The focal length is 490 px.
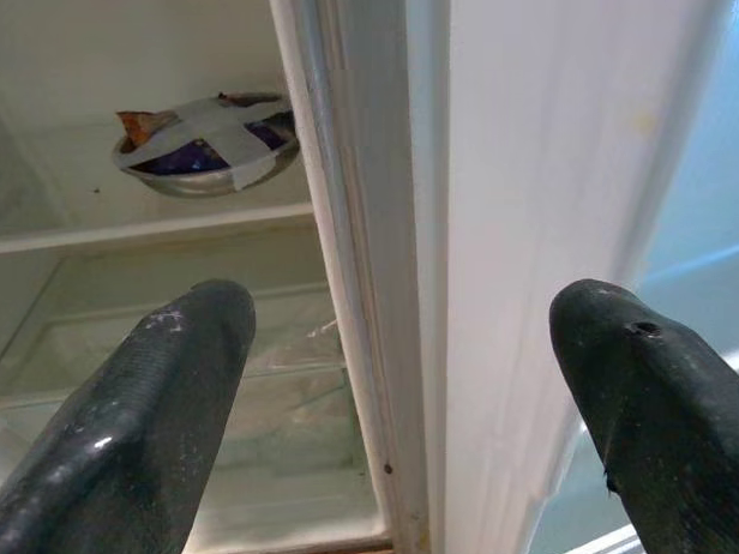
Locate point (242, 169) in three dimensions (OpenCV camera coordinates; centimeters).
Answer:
(-9.2, -7.8, 35.9)

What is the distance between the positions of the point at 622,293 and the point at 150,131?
41.1 centimetres

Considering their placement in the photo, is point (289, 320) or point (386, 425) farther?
point (289, 320)

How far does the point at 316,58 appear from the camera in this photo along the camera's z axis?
182 mm

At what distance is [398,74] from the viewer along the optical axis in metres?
0.177

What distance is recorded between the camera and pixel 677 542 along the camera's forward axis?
6.4 cm

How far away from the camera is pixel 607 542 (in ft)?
1.306

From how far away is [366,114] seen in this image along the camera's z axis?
194 mm

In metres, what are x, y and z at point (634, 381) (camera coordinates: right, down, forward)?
(0.039, 0.016, 0.072)

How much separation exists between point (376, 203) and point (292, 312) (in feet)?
1.191

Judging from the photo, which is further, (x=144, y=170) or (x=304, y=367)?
(x=304, y=367)

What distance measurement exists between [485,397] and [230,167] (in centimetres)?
24.1

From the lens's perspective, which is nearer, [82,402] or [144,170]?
[82,402]

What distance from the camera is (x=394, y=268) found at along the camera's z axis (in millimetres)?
240

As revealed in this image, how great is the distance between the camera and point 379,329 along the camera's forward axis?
0.900ft

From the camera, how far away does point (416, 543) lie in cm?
47.3

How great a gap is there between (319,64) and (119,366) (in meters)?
0.151

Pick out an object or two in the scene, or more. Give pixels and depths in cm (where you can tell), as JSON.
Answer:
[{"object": "shelf", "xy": [143, 227]}, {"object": "taped bowl", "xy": [208, 143], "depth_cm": 38.5}]
